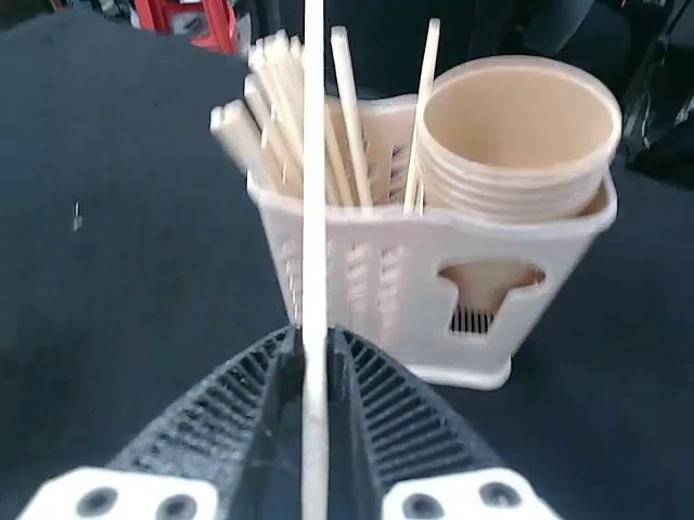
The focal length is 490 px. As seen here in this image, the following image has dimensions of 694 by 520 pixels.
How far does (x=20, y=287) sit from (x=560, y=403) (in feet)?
1.205

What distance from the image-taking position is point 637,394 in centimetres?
29.6

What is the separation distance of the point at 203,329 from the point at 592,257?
27.8 centimetres

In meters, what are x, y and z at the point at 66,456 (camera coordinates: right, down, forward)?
(-0.167, 0.113, 0.281)

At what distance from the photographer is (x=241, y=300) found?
1.106 ft

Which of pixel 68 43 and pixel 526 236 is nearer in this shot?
pixel 526 236

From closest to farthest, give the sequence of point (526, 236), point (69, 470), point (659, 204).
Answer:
point (526, 236) < point (69, 470) < point (659, 204)

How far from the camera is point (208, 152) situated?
0.418m

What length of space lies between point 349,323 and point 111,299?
0.177 metres

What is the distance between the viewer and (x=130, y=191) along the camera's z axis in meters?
0.393

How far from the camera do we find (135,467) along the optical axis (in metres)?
0.080

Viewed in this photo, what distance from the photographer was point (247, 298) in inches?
13.32

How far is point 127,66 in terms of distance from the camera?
19.08 inches

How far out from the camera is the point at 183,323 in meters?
0.327

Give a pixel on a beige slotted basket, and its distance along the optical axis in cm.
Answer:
(434, 260), 21.9 cm

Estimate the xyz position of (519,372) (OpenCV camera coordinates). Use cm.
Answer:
(10.2, 7.0, 30.6)

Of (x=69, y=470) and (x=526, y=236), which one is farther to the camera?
(x=69, y=470)

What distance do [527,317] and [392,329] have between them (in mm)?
73
